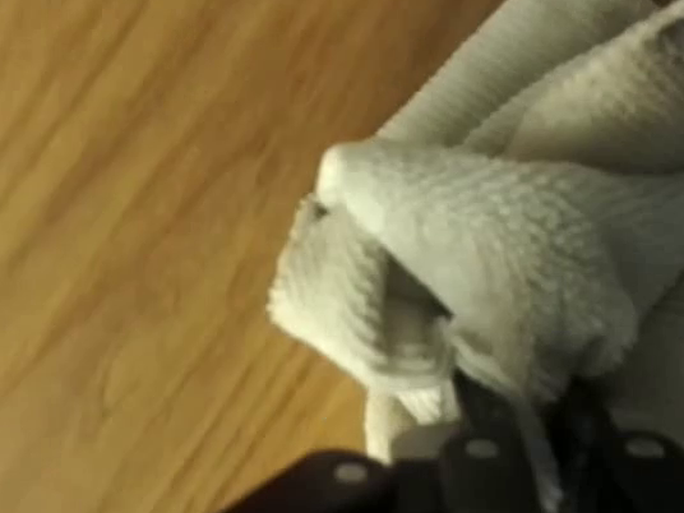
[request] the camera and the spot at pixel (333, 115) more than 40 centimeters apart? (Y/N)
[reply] N.
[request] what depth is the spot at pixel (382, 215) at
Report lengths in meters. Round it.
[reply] Roughly 0.15 meters.
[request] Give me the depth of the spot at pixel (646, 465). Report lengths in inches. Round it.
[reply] Looks like 5 inches.
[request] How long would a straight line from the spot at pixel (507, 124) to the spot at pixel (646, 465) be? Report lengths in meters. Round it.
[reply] Looks like 0.07 meters.
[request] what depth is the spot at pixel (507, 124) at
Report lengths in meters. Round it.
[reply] Maybe 0.17 meters.
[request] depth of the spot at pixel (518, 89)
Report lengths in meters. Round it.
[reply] Roughly 0.17 meters.
